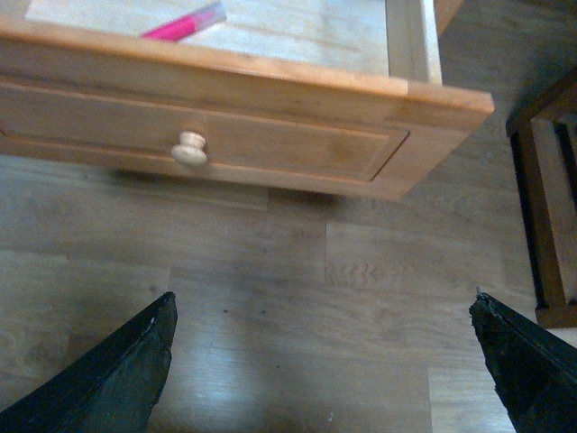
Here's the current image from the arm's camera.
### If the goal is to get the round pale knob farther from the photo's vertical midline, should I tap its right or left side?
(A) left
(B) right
(B) right

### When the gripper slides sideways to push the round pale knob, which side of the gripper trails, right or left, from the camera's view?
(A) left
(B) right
(B) right

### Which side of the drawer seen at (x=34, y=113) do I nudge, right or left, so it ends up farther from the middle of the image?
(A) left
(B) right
(B) right

